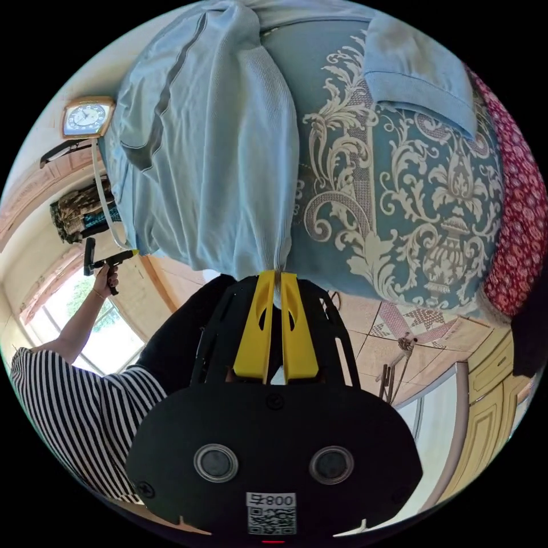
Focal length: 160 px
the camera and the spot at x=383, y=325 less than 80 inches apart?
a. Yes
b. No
a
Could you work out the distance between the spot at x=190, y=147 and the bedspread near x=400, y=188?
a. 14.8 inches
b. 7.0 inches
a
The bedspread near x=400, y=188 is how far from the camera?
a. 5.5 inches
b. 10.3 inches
a
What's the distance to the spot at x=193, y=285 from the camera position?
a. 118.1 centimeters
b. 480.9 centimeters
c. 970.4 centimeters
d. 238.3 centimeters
d
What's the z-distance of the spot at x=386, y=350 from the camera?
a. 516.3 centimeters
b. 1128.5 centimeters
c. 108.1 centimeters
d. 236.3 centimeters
c
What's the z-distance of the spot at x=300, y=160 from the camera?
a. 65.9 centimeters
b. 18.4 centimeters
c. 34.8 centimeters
b
